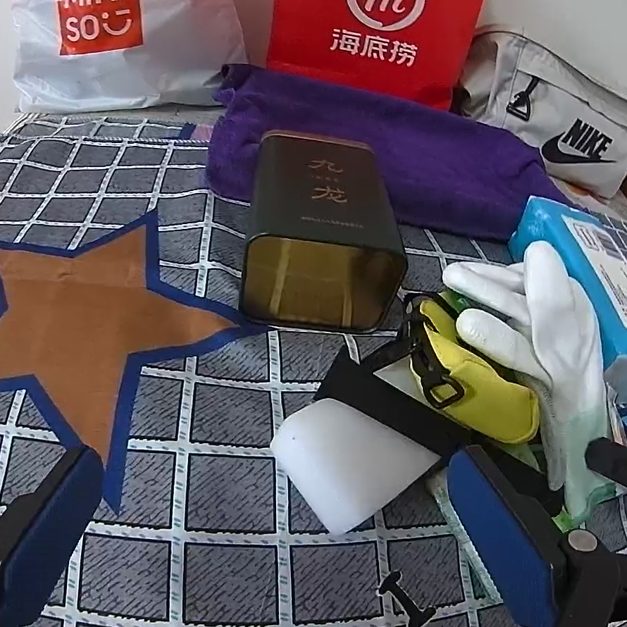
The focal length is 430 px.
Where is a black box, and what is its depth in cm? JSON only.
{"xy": [325, 256], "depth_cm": 20.1}
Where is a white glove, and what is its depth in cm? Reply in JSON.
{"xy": [551, 342], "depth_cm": 17.3}
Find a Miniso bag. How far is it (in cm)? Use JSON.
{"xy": [121, 5], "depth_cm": 27.8}
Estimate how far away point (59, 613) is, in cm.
12.7
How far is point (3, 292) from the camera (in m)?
0.219
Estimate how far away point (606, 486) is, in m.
0.179
